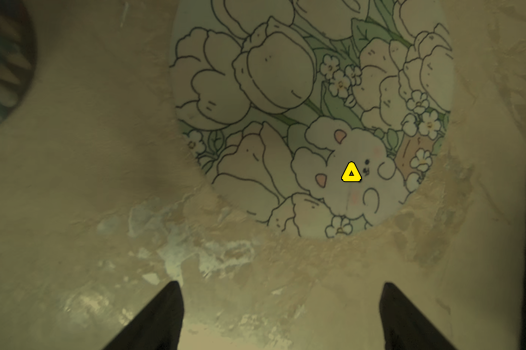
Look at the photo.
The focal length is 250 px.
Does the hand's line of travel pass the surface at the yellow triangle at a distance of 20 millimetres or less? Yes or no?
no
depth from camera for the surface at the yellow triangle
148 millimetres
